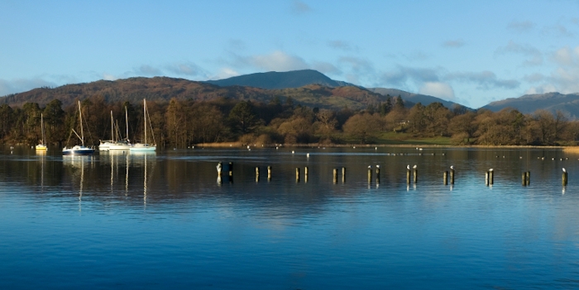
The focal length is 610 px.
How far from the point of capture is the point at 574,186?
47.0 m

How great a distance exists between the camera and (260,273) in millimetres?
18188

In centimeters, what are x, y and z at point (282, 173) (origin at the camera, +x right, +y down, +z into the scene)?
(-68, 276, 5872)

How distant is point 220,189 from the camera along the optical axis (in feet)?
139

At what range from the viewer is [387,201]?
3569cm

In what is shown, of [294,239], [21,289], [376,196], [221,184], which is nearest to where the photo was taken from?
[21,289]

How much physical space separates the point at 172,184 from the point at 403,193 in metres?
17.4

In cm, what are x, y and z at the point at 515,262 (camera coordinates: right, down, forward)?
(743, 384, 1992)

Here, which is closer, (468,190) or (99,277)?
(99,277)

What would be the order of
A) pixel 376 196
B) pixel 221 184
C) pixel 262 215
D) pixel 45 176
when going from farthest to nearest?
pixel 45 176
pixel 221 184
pixel 376 196
pixel 262 215

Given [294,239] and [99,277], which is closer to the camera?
[99,277]

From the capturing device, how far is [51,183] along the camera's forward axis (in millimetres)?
46844

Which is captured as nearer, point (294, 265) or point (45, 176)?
point (294, 265)

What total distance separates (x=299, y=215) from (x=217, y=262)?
10195mm

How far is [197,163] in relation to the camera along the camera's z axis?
76125 mm

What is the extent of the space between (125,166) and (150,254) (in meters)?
52.6

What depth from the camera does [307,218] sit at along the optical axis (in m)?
28.6

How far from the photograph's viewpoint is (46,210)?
30781 millimetres

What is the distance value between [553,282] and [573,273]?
4.90 feet

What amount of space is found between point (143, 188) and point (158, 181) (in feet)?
20.7

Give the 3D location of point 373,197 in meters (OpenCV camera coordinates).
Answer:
(5.23, 3.27, 37.75)

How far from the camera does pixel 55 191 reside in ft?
133

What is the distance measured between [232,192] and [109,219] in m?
13.0
